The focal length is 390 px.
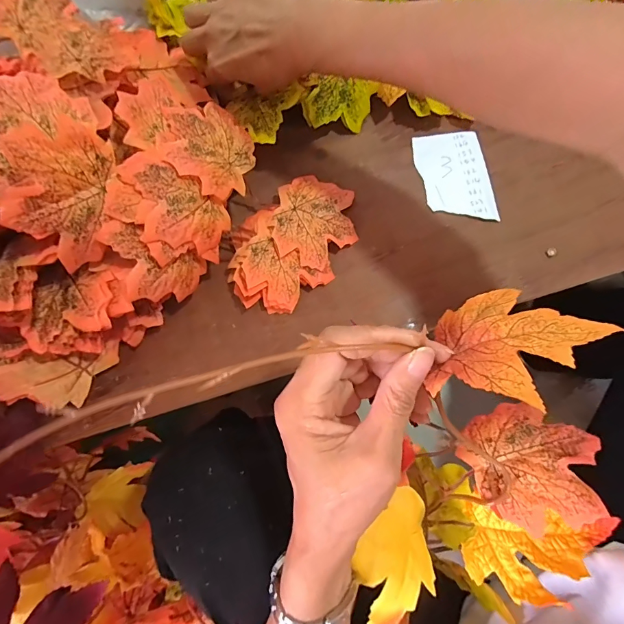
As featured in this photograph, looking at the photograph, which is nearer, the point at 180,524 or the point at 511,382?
the point at 511,382

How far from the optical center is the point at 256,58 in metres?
0.30

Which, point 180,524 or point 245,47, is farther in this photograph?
point 245,47

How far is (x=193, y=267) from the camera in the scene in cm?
31.6

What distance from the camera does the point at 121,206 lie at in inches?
10.80

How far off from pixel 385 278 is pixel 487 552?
0.22 metres

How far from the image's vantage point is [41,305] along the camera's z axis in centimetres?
28.9

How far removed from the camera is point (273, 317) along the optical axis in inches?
13.38

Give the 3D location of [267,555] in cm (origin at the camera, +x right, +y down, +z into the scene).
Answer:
(-2.8, 15.5, 24.6)

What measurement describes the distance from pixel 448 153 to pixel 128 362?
355mm

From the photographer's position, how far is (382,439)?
176 millimetres

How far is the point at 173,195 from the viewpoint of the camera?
0.29 m

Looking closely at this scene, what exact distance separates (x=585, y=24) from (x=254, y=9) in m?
0.22

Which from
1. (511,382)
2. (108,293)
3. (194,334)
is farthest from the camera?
(194,334)

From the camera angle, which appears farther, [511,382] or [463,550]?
[463,550]

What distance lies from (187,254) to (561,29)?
10.59 inches

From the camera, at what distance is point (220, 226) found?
1.032 feet

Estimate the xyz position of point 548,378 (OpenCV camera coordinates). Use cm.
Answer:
(36.1, 10.1, 58.8)

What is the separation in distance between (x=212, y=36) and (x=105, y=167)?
5.40 inches

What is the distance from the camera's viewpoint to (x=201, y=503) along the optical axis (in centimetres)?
24.5

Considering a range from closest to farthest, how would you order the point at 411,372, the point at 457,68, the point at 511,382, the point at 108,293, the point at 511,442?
the point at 511,382 < the point at 411,372 < the point at 457,68 < the point at 511,442 < the point at 108,293

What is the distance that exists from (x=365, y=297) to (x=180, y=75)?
0.27m

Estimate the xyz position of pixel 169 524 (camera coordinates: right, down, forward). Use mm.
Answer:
(-91, 135, 245)
